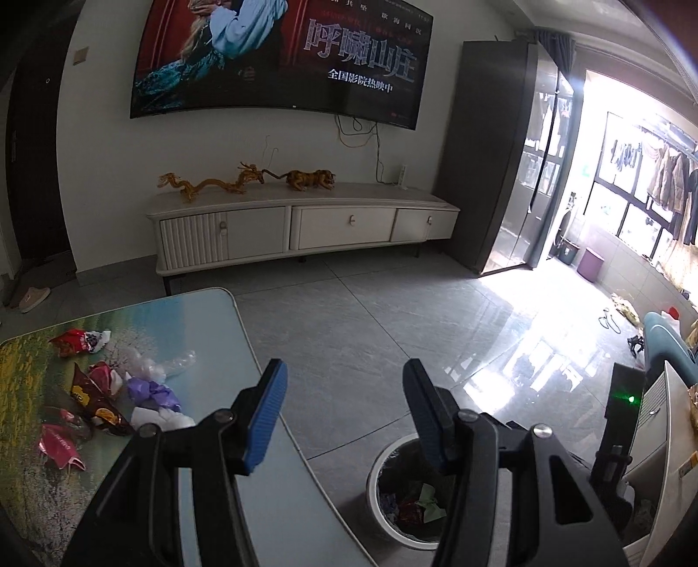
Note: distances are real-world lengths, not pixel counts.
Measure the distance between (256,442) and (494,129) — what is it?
192.1 centimetres

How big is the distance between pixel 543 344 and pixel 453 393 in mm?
800

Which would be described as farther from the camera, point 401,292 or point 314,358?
point 401,292

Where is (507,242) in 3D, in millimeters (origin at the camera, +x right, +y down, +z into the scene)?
(1161, -369, 1648)

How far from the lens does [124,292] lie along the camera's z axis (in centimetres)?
100.1

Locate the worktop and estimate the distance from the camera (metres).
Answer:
(210, 332), 0.342 metres

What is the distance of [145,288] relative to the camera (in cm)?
105.6

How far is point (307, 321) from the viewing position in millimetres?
1088

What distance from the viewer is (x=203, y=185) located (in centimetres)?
101.4

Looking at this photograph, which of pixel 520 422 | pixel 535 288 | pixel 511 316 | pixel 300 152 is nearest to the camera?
pixel 520 422

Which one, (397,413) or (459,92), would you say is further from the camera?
(459,92)

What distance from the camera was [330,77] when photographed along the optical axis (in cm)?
100.0

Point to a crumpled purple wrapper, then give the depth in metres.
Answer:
(153,391), 0.222 metres

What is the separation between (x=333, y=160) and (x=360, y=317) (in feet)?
2.922

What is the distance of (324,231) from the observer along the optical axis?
1301 millimetres

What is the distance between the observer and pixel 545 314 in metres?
1.463

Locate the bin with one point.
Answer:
(375, 471)

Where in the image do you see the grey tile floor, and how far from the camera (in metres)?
(393, 323), 1.163 metres

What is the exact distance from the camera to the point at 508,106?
113.5 centimetres

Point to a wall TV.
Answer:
(279,57)

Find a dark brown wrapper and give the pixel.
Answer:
[96,406]

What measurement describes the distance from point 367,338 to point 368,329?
0.054 metres

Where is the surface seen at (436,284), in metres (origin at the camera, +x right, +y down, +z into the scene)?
(0.541, -0.056, 1.521)
